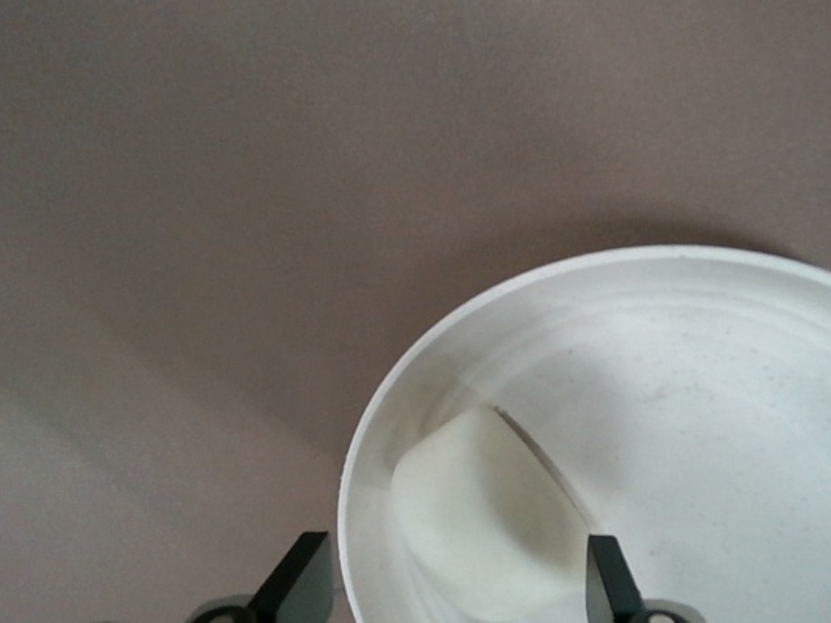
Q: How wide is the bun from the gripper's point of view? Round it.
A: 6 centimeters
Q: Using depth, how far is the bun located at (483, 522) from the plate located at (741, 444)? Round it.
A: 8 centimeters
